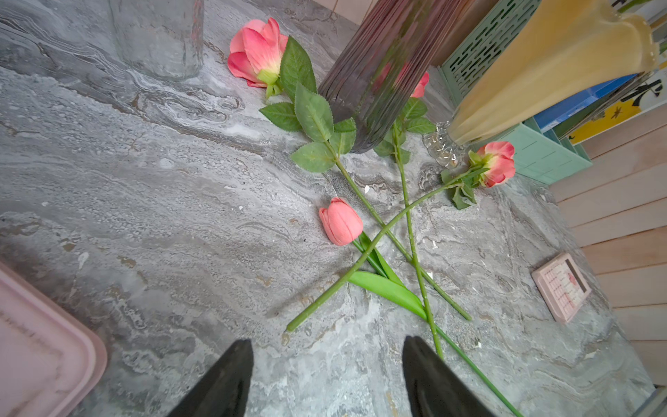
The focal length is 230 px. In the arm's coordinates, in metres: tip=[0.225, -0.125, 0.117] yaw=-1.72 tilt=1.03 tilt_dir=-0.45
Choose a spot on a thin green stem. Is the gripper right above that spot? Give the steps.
Thin green stem: at (316, 304)
Where the gripper would land: (267, 346)
Offset right in the picture ≈ 0.030 m
Offset up in the picture ≈ 0.027 m
Picture right, in the arm's axes = (cos(yaw), sin(yaw)) = (cos(-1.72), sin(-1.72)) = (-0.149, -0.989)
Picture up, in the arm's axes = (-sin(yaw), cos(yaw)) = (0.989, -0.149)
Move = offset right · picture right + offset up · picture up = 0.030 · (-0.149, -0.989) + 0.027 · (0.989, -0.149) = (0.022, -0.034) m
Target = tip + move = (0.225, -0.125) + (0.022, -0.034) = (0.247, -0.159) m
Length of the move = √(0.022² + (-0.034)²) = 0.040 m
Lined up (within 0.02 m)? 0.040 ≥ 0.02, so no
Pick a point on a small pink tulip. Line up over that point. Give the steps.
Small pink tulip: at (341, 222)
Where the gripper would land: (267, 346)
Offset right in the picture ≈ 0.051 m
Offset up in the picture ≈ 0.096 m
Picture right, in the arm's axes = (cos(yaw), sin(yaw)) = (cos(-1.72), sin(-1.72)) = (-0.149, -0.989)
Picture up, in the arm's axes = (-sin(yaw), cos(yaw)) = (0.989, -0.149)
Move = offset right · picture right + offset up · picture up = 0.051 · (-0.149, -0.989) + 0.096 · (0.989, -0.149) = (0.087, -0.065) m
Target = tip + move = (0.225, -0.125) + (0.087, -0.065) = (0.312, -0.190) m
Length of the move = √(0.087² + (-0.065)²) = 0.109 m
Lined up already (within 0.02 m)? 0.109 ≥ 0.02, so no
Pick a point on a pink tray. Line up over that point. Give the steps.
Pink tray: at (52, 353)
Where the gripper would land: (267, 346)
Offset right in the picture ≈ -0.113 m
Offset up in the picture ≈ -0.003 m
Picture right, in the arm's axes = (cos(yaw), sin(yaw)) = (cos(-1.72), sin(-1.72)) = (-0.149, -0.989)
Picture up, in the arm's axes = (-sin(yaw), cos(yaw)) = (0.989, -0.149)
Move = offset right · picture right + offset up · picture up = -0.113 · (-0.149, -0.989) + (-0.003) · (0.989, -0.149) = (0.014, 0.112) m
Target = tip + move = (0.225, -0.125) + (0.014, 0.112) = (0.239, -0.013) m
Length of the move = √(0.014² + 0.112²) = 0.113 m
Lined up already (within 0.02 m)? 0.113 ≥ 0.02, so no
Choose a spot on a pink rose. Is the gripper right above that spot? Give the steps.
Pink rose: at (258, 44)
Where the gripper would land: (267, 346)
Offset right in the picture ≈ -0.052 m
Offset up in the picture ≈ 0.265 m
Picture right, in the arm's axes = (cos(yaw), sin(yaw)) = (cos(-1.72), sin(-1.72)) = (-0.149, -0.989)
Picture up, in the arm's axes = (-sin(yaw), cos(yaw)) = (0.989, -0.149)
Move = offset right · picture right + offset up · picture up = -0.052 · (-0.149, -0.989) + 0.265 · (0.989, -0.149) = (0.270, 0.012) m
Target = tip + move = (0.225, -0.125) + (0.270, 0.012) = (0.495, -0.113) m
Length of the move = √(0.270² + 0.012²) = 0.270 m
Lined up (within 0.02 m)? 0.270 ≥ 0.02, so no
